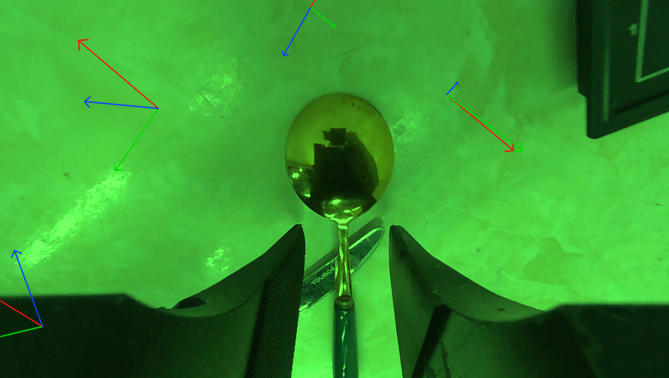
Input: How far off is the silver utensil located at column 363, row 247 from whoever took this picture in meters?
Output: 0.167 m.
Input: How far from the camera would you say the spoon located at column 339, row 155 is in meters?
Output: 0.132 m.
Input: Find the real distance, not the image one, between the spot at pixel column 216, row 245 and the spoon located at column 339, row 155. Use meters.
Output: 0.072 m.
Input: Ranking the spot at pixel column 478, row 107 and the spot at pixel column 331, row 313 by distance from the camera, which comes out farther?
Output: The spot at pixel column 331, row 313.
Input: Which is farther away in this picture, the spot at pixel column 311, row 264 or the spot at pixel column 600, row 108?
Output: The spot at pixel column 311, row 264.
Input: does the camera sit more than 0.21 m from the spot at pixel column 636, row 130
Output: Nope.
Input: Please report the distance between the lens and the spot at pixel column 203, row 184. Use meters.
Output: 0.144 m.
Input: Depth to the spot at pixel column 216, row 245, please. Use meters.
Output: 0.161 m.
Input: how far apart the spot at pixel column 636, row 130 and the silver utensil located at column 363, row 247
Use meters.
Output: 0.127 m.
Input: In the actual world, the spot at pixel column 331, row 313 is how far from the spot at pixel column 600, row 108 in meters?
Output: 0.151 m.
